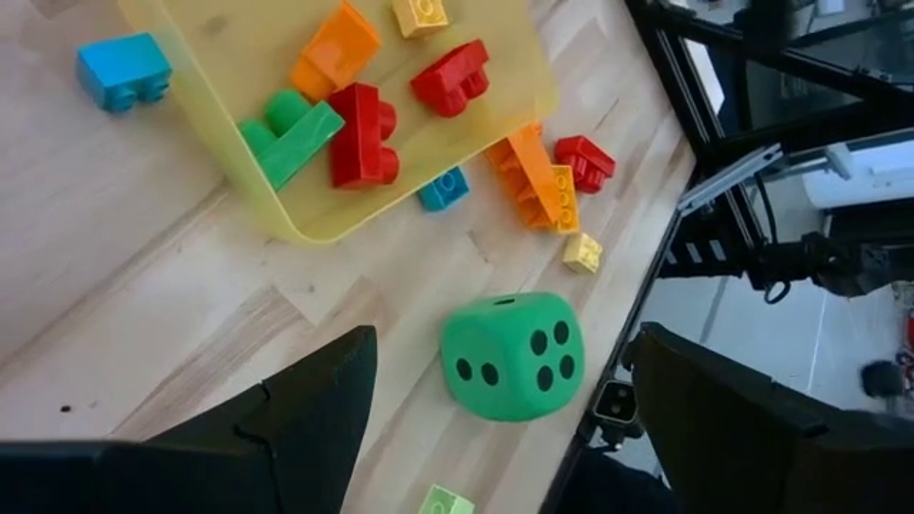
How far should I advance the hand so its fingertips are level with the blue block at column 122, row 64? -> 13.6 centimetres.
To center the blue block at column 122, row 64 on the gripper's axis, what sideways and vertical motion is required? -> Left 16.9 centimetres, then up 6.9 centimetres.
Looking at the gripper, is the orange block at column 344, row 44 off to its left or its right? -> Left.
What lateral offset do the fingertips have to make up to be aligned with the green block at column 511, row 341? -> Right 2.3 centimetres.
depth of the orange block at column 344, row 44 -> 27.2 centimetres.
